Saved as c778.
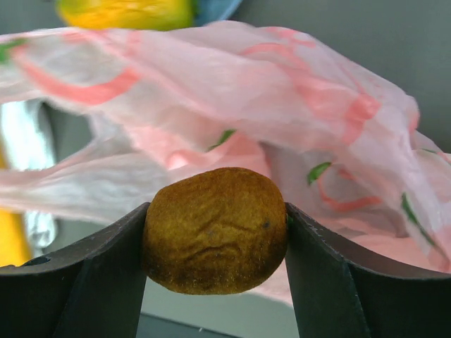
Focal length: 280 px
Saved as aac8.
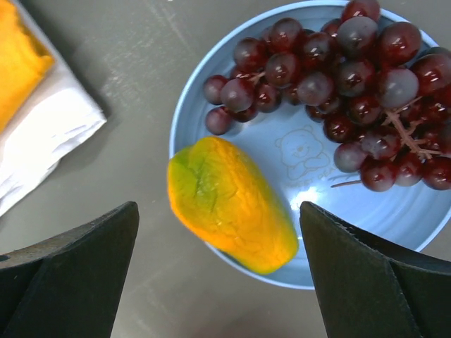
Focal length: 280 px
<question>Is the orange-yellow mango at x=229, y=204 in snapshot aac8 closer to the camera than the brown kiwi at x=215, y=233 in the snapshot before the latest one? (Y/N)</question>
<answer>N</answer>
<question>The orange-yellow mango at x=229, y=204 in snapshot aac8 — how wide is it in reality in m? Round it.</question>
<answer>Approximately 0.06m</answer>
